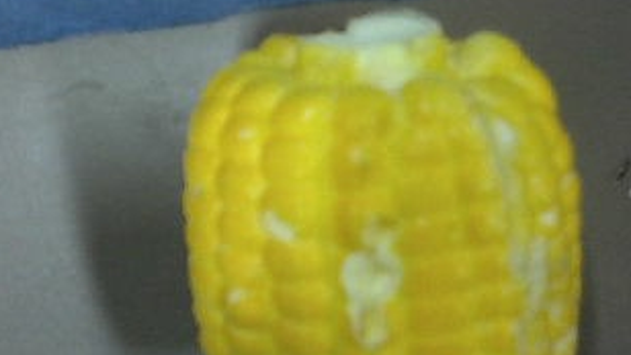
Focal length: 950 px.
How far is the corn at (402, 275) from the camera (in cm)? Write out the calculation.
True span ~ 4.5 cm
Endpoints: (191, 275), (578, 275)
Span in the image = 578 - 191 = 387 px
Depth = focal length * true span / span in the image = 950 * 4.5 / 387 = 11.0 cm
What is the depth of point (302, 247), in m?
0.10
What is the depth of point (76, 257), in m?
0.15
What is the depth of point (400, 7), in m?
0.14
